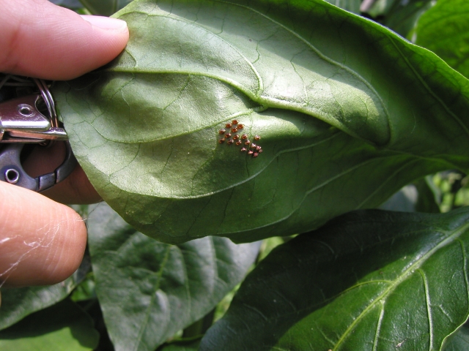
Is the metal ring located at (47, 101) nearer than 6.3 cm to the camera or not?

no

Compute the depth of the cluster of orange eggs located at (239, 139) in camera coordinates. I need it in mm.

140

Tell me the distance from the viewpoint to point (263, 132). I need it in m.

0.144

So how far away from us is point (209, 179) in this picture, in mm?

142

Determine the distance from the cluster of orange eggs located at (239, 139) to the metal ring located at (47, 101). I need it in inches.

2.0

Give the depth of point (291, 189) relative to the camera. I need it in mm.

156

